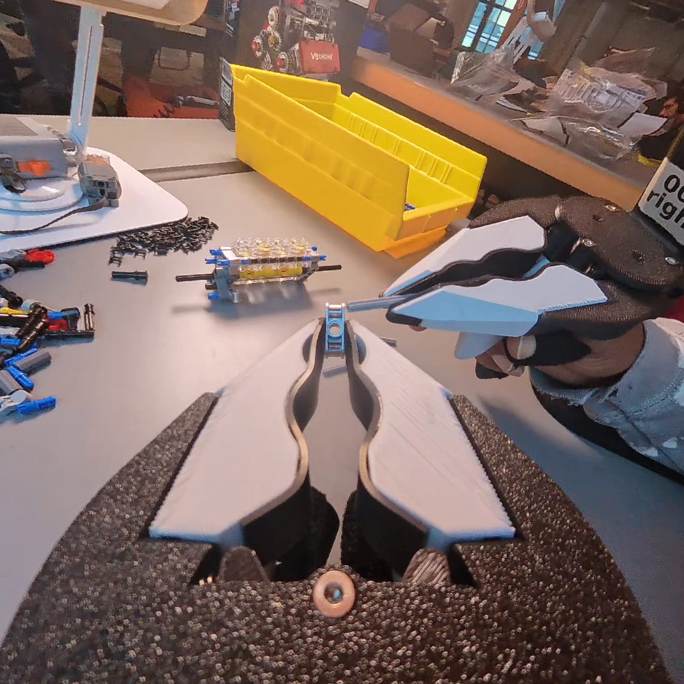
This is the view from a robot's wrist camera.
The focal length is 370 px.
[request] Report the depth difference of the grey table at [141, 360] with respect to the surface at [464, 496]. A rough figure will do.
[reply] It's 6 inches farther away.
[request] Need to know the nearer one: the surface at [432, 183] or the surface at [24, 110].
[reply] the surface at [432, 183]
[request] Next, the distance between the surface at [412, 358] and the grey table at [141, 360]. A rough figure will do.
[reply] Close to 8 inches.
